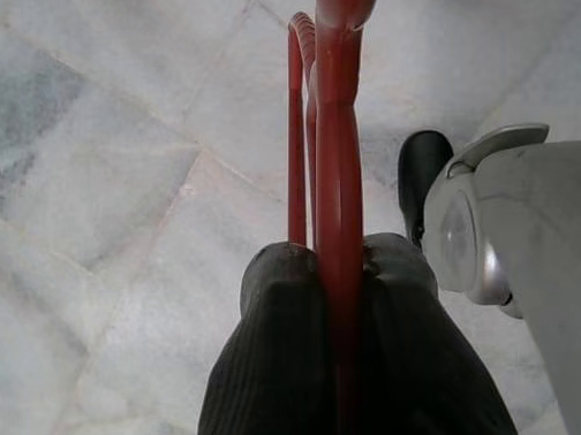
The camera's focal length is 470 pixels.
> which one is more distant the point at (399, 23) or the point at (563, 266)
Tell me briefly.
The more distant is the point at (399, 23).
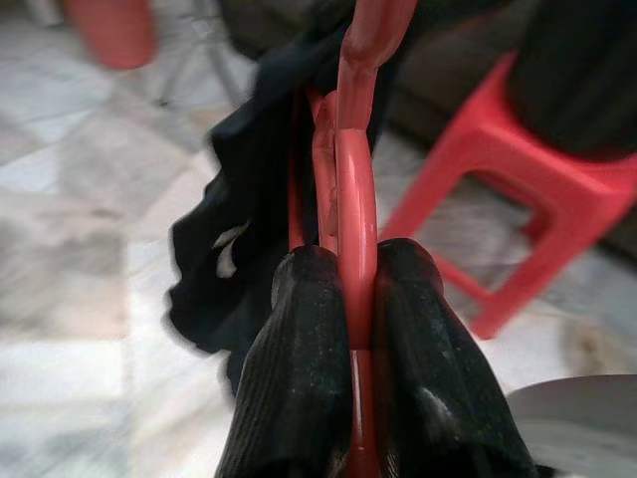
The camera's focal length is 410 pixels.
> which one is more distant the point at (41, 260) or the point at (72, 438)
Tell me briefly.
The more distant is the point at (41, 260).
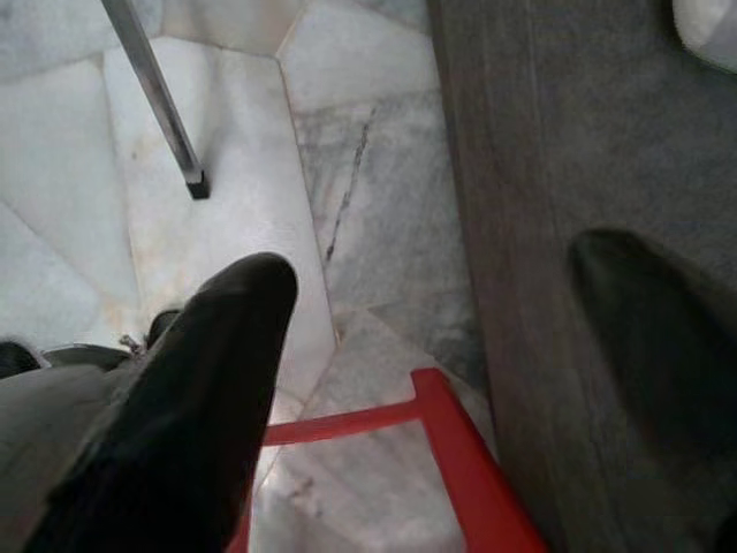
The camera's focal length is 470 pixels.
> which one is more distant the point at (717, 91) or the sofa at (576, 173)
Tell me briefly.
The more distant is the sofa at (576, 173).
